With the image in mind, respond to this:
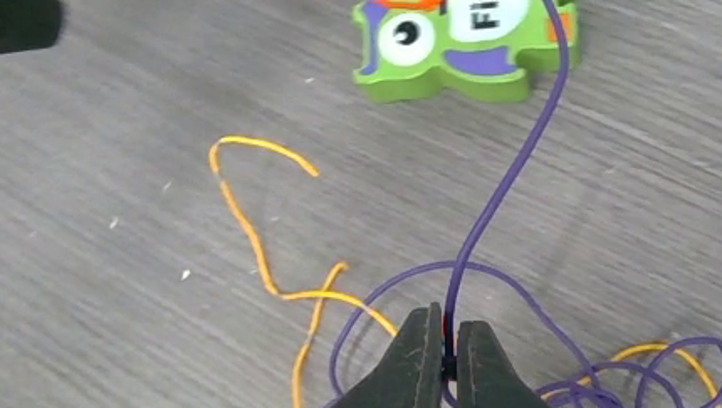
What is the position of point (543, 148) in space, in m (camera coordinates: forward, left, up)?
(0.226, -0.058, 0.018)

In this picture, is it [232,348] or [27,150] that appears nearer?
[232,348]

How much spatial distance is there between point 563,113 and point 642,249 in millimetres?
50

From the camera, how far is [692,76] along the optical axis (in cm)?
21.5

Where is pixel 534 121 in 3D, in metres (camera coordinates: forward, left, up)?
(0.229, -0.056, 0.026)

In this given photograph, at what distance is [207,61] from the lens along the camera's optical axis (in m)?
0.273

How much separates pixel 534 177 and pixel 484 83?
0.033m

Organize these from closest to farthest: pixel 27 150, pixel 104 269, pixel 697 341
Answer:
pixel 697 341 → pixel 104 269 → pixel 27 150

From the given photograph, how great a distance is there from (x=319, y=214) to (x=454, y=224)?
0.150 feet

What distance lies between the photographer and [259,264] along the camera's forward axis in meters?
0.248

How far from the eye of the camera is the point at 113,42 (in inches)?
11.33

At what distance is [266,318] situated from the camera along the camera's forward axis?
24.3 cm

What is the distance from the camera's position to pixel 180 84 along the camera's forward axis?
27.4cm

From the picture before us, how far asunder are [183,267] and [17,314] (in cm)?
6.6

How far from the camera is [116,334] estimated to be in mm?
260

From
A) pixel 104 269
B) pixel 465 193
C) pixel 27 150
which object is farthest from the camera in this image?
pixel 27 150

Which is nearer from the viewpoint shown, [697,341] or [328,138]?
[697,341]

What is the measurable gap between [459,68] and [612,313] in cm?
8.7

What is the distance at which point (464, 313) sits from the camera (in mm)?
223

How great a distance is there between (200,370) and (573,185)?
13.6 cm

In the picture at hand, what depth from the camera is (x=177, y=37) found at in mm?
279

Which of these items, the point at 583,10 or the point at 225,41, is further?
the point at 225,41

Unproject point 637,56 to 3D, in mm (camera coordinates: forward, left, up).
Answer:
(222, -87, 47)
